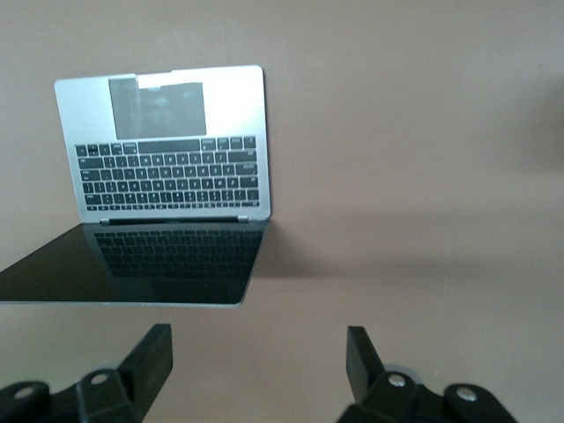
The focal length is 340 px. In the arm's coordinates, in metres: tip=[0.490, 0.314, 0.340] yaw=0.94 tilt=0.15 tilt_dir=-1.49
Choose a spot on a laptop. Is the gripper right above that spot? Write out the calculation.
Laptop: pixel (168, 158)
Spot straight below the gripper: (300, 203)
Gap right in the picture: about -0.192 m
Gap up in the picture: about 0.068 m
Picture right, in the arm's axes = (cos(yaw), sin(yaw)) = (cos(0.94), sin(0.94)) = (0.590, 0.808)
Picture up, in the arm's axes = (-sin(yaw), cos(yaw)) = (-0.808, 0.590)
Move = gap right * picture right + gap up * picture up = -0.192 * (0.590, 0.808) + 0.068 * (-0.808, 0.590) = (-0.168, -0.115) m
Goal = tip + move = (0.490, 0.314) + (-0.168, -0.115) = (0.322, 0.199) m
Length of the move = sqrt((-0.168)^2 + (-0.115)^2) = 0.204 m
Lined up (within 0.02 m)? 0.204 >= 0.02, so no
